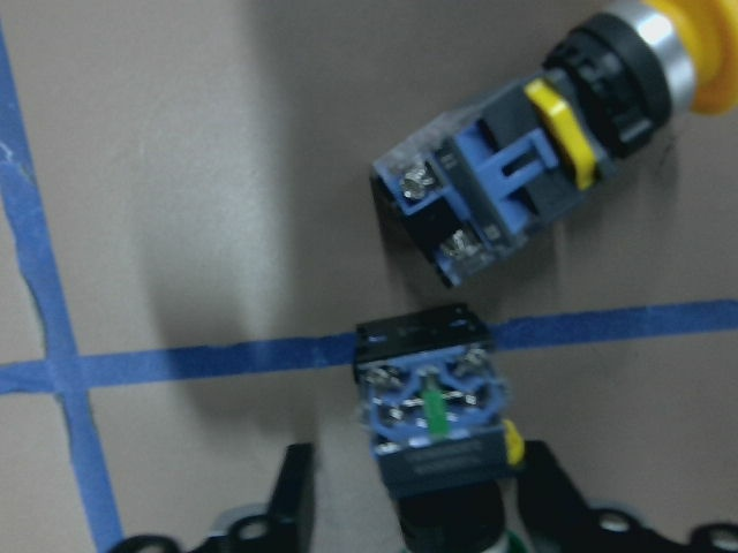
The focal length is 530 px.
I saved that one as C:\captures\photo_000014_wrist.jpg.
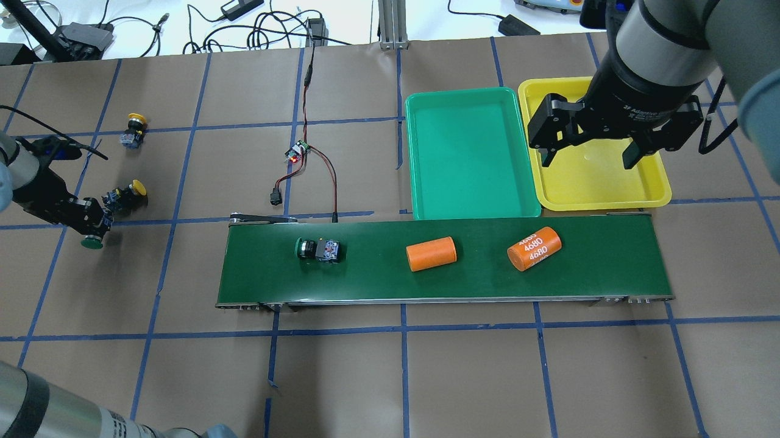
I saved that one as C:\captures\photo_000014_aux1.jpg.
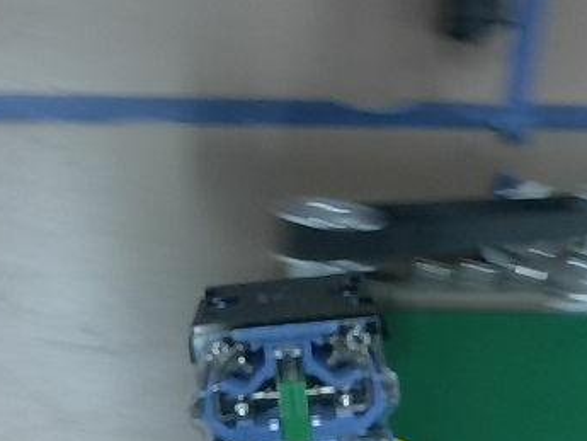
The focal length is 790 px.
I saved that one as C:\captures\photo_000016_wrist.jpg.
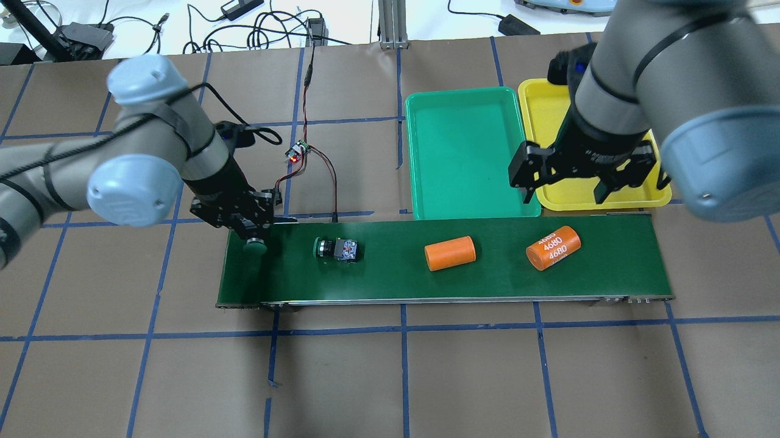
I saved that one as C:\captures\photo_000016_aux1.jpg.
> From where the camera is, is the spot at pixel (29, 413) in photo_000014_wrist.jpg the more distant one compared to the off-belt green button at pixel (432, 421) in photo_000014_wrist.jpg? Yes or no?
yes
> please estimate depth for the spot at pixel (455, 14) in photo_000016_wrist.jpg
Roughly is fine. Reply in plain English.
27 cm or so.
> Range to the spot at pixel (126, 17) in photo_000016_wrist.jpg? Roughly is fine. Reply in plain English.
26 cm from the camera.
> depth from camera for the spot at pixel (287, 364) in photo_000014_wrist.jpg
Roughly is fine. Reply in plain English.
I'd estimate 15 cm.
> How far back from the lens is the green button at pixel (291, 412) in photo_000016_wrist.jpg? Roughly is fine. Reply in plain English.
Depth: 14 cm.
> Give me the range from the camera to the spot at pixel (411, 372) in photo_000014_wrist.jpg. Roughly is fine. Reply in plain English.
13 cm.
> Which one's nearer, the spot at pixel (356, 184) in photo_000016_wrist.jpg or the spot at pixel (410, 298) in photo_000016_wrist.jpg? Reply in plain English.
The spot at pixel (410, 298) in photo_000016_wrist.jpg is nearer.
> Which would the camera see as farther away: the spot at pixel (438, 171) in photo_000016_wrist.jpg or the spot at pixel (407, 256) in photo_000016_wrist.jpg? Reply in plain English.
The more distant is the spot at pixel (438, 171) in photo_000016_wrist.jpg.
